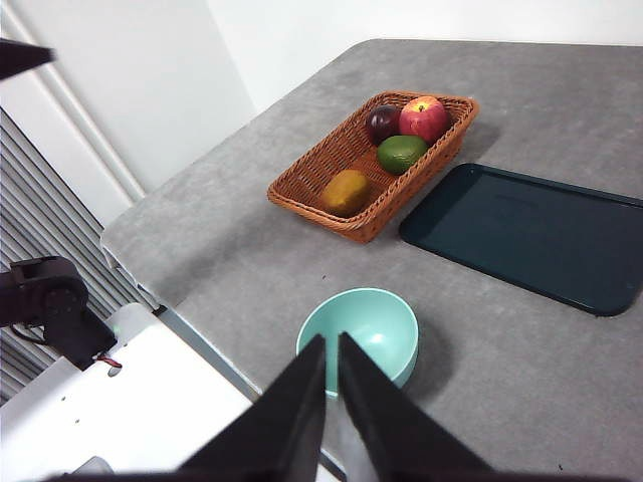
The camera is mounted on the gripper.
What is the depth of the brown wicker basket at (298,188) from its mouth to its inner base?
Around 5 cm

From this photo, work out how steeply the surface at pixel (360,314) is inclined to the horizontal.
Around 58 deg

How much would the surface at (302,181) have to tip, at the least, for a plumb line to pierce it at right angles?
Around 72 deg

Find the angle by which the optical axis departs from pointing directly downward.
Around 50 deg

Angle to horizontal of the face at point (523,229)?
Around 1 deg

